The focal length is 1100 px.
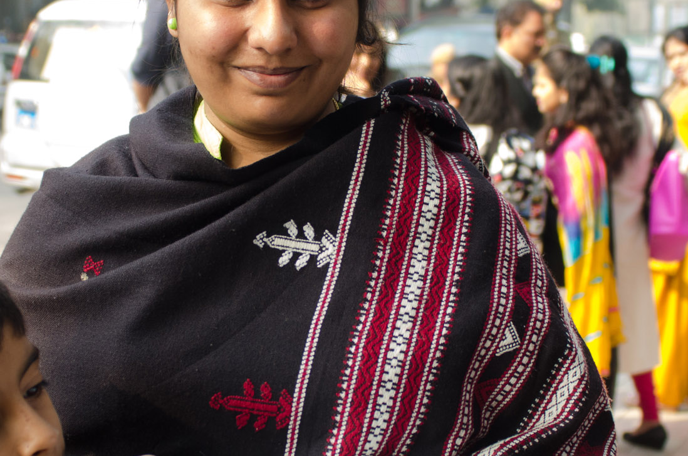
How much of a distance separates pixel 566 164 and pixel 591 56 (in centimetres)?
96

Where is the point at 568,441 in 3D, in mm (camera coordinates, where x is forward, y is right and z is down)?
(1402, 282, 268)

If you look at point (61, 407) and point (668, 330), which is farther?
point (668, 330)

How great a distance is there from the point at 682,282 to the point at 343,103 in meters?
4.13

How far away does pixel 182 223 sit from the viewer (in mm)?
1425

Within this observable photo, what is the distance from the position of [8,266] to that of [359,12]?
61cm

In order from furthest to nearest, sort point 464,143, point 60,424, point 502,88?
point 502,88 → point 464,143 → point 60,424

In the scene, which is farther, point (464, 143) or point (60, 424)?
point (464, 143)

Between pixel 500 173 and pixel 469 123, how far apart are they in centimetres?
32

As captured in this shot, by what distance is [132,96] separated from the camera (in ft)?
17.7

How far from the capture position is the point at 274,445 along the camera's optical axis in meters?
1.35

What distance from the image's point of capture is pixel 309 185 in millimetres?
1428

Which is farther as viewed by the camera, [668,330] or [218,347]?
[668,330]

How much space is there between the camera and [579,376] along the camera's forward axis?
4.68 feet

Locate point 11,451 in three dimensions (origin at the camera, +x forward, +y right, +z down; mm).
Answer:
(1212, -371, 250)

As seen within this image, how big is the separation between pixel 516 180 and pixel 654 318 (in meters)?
1.20

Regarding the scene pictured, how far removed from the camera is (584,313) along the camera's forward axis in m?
4.29

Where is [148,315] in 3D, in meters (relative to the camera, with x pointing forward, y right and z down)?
(1.38, -0.25, 0.11)

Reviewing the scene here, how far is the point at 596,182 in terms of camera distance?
4.36 m

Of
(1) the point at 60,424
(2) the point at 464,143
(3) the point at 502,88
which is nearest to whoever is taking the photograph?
(1) the point at 60,424

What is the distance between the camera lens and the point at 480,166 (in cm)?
156

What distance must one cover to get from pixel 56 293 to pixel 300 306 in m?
0.33

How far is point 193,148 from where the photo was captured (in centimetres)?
147
